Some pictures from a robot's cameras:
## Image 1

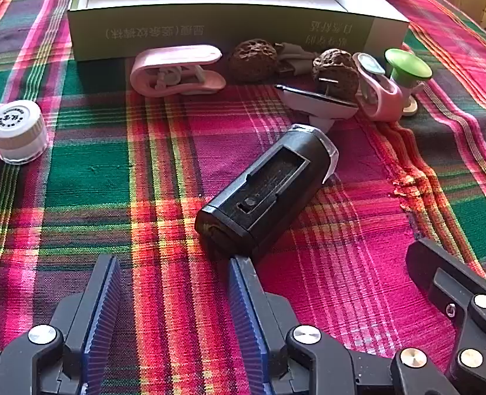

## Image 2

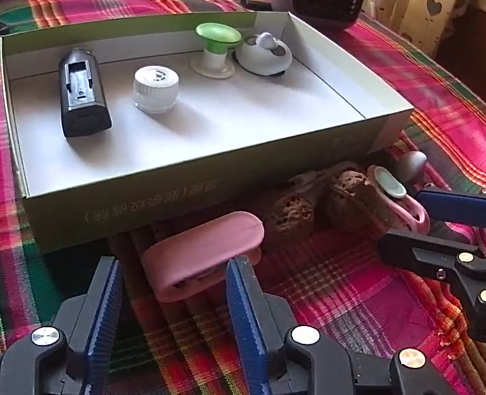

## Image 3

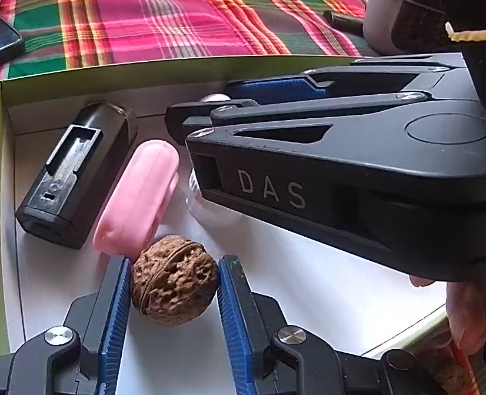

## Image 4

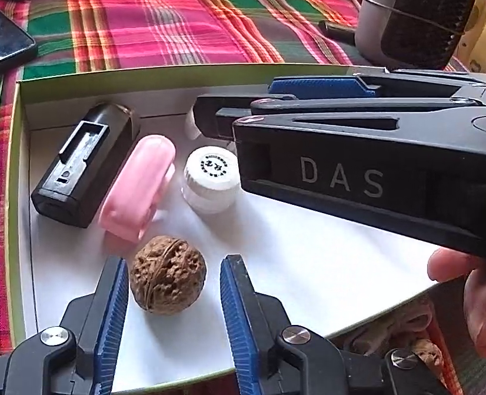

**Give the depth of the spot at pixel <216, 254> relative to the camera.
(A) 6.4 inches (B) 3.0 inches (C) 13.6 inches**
A

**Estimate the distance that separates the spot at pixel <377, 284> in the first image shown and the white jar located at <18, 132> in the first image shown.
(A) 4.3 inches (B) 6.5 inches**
B

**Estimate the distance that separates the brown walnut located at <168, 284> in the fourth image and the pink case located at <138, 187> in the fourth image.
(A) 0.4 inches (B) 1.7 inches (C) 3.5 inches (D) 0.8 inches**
B

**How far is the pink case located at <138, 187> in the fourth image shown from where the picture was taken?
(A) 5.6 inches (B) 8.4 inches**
A

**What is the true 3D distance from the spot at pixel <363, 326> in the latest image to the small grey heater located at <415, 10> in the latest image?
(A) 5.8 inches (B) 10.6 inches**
B

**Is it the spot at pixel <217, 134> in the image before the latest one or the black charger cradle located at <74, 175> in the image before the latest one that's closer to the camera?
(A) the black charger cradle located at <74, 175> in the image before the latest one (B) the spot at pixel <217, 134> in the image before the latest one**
B

